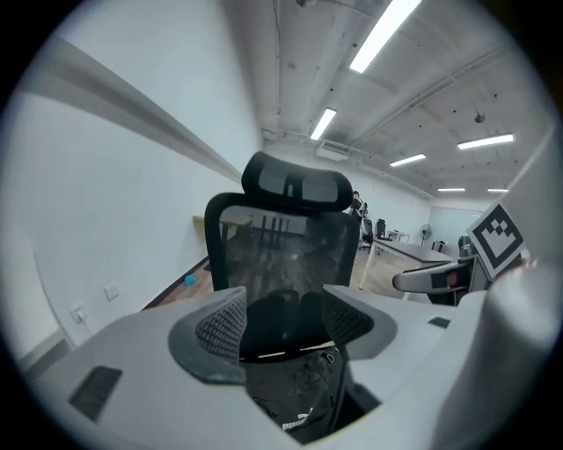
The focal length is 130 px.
pixel 309,225 observed depth:
42 cm
pixel 269,284 camera depth:
36 cm
farthest of pixel 404,199 and pixel 185,277:
pixel 404,199
